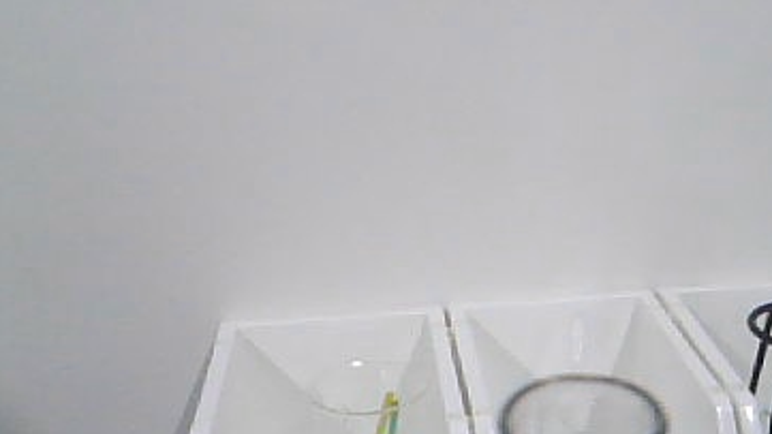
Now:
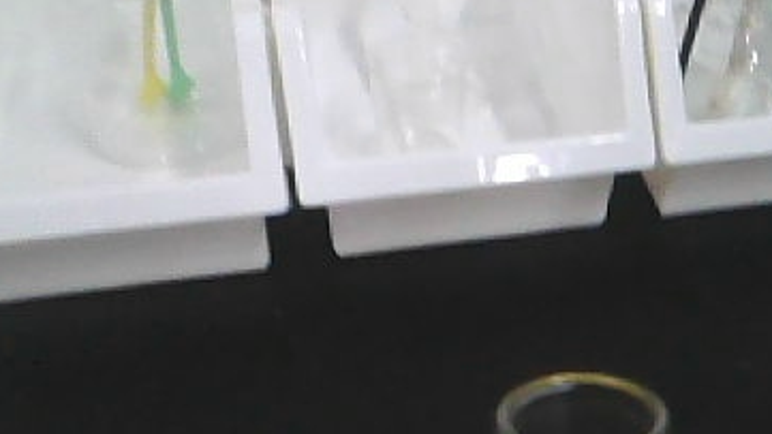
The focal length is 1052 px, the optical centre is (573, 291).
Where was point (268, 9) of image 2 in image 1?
[470, 418]
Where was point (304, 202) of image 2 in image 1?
out of view
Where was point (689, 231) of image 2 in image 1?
out of view
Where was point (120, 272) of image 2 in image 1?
out of view
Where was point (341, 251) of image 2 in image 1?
out of view
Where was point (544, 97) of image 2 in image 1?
out of view
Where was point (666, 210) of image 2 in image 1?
out of view
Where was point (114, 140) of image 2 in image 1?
out of view
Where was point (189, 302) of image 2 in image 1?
out of view
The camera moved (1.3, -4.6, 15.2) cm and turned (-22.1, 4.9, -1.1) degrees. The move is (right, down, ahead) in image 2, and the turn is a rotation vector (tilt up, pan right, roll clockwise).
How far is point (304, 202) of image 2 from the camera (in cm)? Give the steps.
Match in image 1: out of view, so can't triangulate
Depth by eye: about 43.0 cm
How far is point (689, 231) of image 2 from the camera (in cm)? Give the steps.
Match in image 1: out of view, so can't triangulate
Depth by eye: about 51.5 cm
